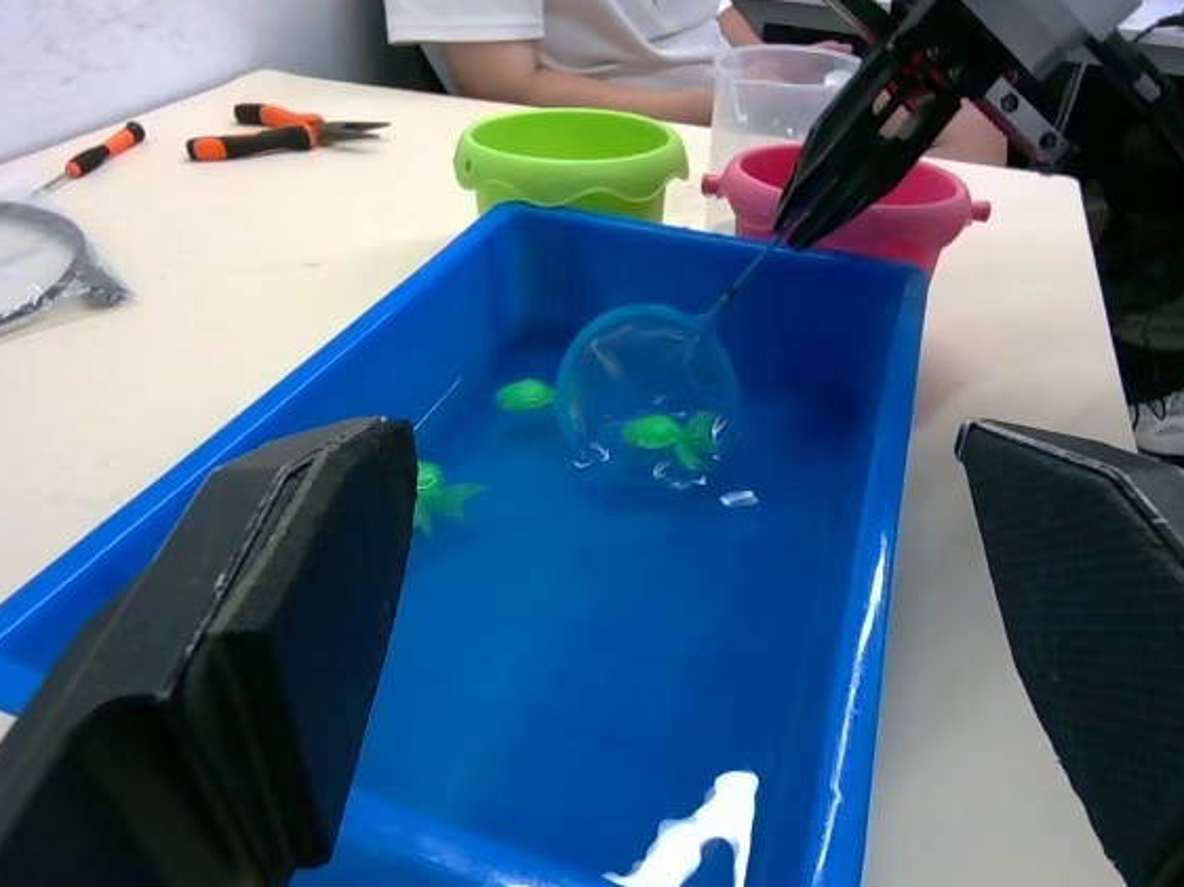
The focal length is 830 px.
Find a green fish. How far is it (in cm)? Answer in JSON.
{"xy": [437, 498], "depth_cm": 31.0}
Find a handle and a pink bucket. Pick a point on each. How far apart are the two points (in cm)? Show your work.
Handle: at (222, 146), depth ≈ 62.1 cm
Pink bucket: at (930, 209), depth ≈ 28.5 cm
Gap across the image ≈ 44.4 cm
Depth gap = 62.1 - 28.5 = 33.6 cm
Total distance = sqrt(gap across the image^2 + depth gap^2) = sqrt(44.4^2 + 33.6^2) = 55.7 cm
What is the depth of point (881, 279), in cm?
29.4
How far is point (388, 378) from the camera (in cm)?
29.3
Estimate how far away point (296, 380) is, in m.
0.254
